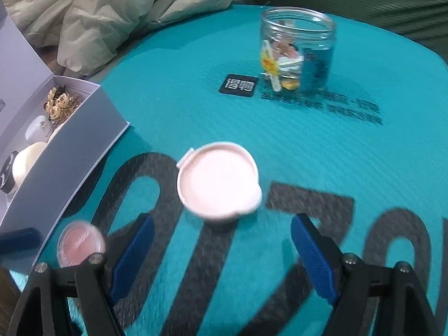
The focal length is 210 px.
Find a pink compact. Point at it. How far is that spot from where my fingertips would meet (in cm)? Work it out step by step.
Where the fingertips would meet: at (224, 216), depth ≈ 12.9 cm
Pink compact: at (219, 180), depth ≈ 14.7 cm
Forward = object depth - fingertip depth = 14.7 - 12.9 = 1.8 cm
Right of the fingertips ≈ -0.3 cm
Down from the fingertips ≈ -2.1 cm
Distance = √(forward² + right² + down²) = √(1.8² + (-0.3)² + (-2.1)²) = 2.8 cm
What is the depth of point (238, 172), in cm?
14.6
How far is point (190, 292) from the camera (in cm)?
12.3
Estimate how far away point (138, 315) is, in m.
0.114
